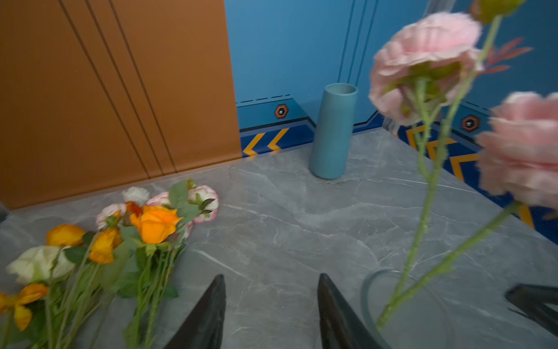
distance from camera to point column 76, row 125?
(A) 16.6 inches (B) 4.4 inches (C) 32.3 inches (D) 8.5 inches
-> (A)
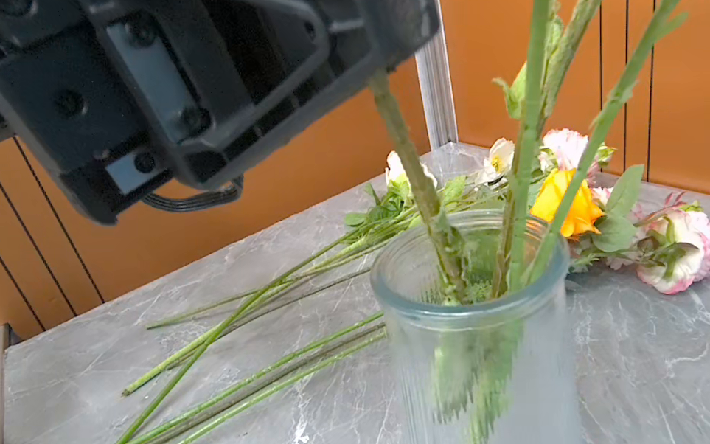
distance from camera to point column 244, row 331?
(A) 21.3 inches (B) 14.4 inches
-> (A)
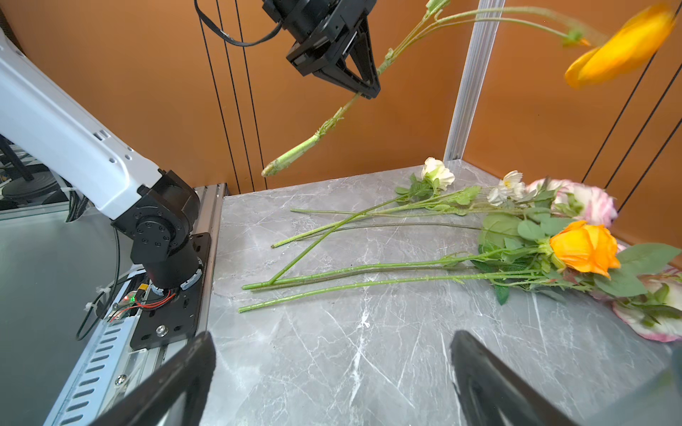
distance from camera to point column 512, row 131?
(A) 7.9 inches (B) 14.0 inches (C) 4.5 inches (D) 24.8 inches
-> (D)
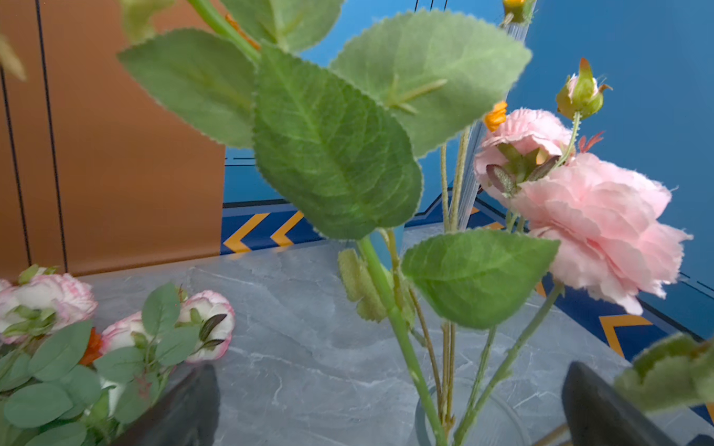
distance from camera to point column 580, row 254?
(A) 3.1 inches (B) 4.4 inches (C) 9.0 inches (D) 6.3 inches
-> (D)
